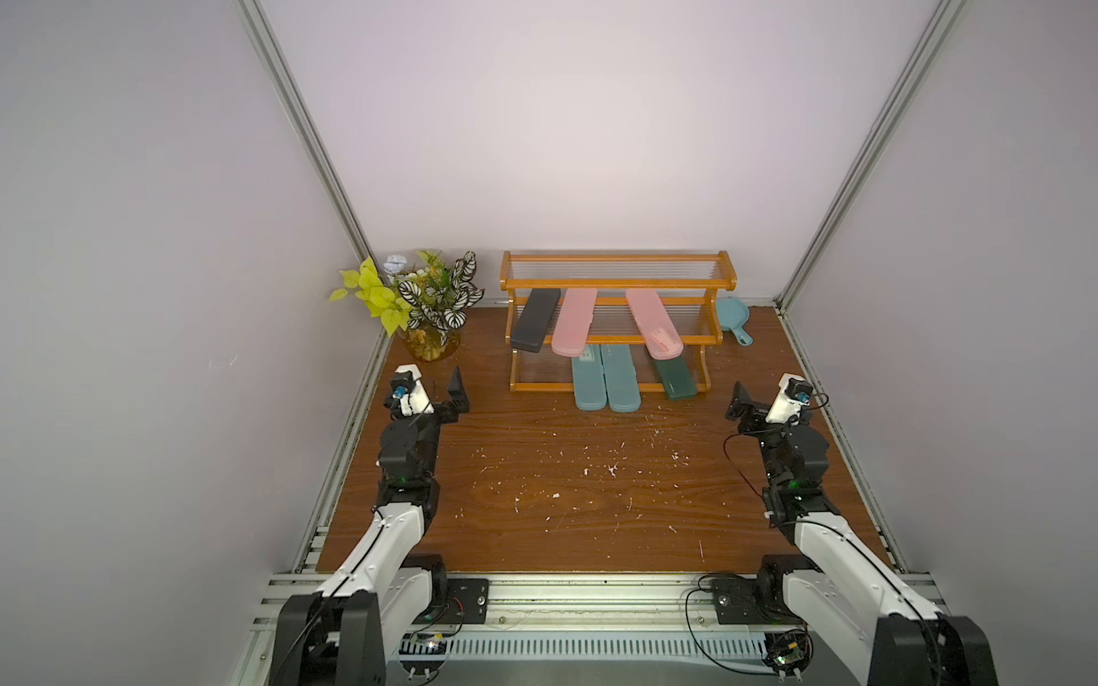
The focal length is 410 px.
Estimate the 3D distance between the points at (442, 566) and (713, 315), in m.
0.754
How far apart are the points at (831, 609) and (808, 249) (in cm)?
86.7
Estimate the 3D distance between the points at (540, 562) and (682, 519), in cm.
29.8
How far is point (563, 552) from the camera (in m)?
0.807
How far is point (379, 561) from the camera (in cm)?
49.2
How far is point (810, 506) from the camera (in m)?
0.615
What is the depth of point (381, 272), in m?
0.943
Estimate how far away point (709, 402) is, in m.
1.016
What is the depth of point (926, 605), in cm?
44.2
